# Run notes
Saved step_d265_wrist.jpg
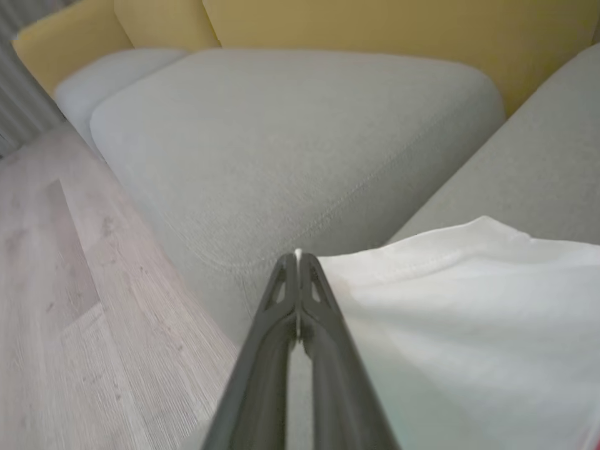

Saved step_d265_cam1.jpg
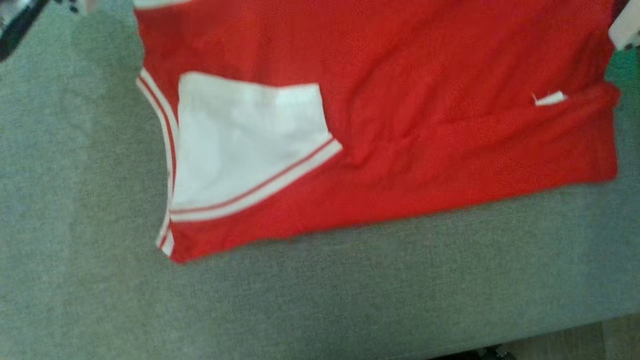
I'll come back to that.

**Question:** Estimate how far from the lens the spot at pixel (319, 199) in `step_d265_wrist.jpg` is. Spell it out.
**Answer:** fourteen inches

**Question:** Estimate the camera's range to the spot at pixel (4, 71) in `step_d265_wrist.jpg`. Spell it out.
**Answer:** eighty-eight inches

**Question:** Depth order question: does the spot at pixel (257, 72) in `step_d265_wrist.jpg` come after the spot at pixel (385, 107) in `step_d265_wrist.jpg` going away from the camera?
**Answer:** yes

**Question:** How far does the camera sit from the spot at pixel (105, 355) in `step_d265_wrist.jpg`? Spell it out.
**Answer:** twenty-eight inches

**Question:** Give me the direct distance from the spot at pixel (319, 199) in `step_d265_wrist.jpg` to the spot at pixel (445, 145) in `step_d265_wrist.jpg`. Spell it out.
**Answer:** eight inches

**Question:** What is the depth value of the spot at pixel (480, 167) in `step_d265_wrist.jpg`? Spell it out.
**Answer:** twelve inches

